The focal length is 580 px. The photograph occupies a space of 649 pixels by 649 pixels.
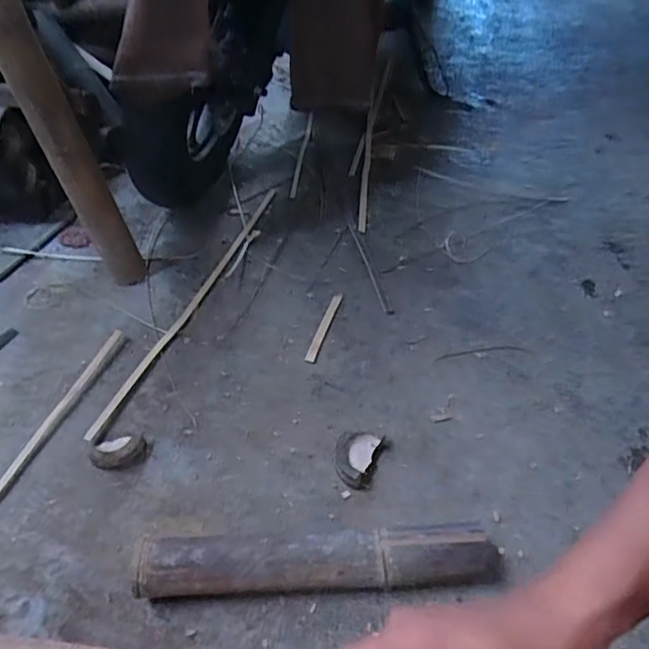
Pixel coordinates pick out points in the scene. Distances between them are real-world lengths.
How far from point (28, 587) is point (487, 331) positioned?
0.70m

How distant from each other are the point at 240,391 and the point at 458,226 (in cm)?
51.7

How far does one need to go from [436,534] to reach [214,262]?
61.3 cm

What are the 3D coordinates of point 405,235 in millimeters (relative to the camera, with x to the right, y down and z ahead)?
(147, -162, 1054)

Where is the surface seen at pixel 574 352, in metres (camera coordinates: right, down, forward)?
(0.374, 0.042, 0.865)

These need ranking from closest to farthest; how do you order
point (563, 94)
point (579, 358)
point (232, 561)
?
point (232, 561) < point (579, 358) < point (563, 94)

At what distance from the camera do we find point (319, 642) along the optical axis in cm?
61.3

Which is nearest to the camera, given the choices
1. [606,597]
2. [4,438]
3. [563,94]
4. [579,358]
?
[606,597]

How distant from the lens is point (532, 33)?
6.084ft

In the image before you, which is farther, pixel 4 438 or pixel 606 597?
pixel 4 438

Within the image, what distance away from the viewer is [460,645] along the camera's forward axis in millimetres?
266

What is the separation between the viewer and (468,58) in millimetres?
1698

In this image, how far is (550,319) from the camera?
0.92 m

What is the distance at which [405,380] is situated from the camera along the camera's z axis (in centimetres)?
83.2

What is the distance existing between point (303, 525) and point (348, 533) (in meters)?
0.08

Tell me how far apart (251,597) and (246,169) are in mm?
864

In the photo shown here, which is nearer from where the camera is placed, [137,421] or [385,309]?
[137,421]

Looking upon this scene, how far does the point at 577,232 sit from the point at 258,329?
627mm

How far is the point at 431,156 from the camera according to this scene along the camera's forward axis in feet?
3.94

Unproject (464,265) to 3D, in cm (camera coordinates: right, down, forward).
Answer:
(24.5, -10.3, 101.2)

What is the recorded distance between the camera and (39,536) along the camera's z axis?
687mm

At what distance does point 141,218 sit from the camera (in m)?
1.11

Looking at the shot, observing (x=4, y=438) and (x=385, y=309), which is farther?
(x=385, y=309)
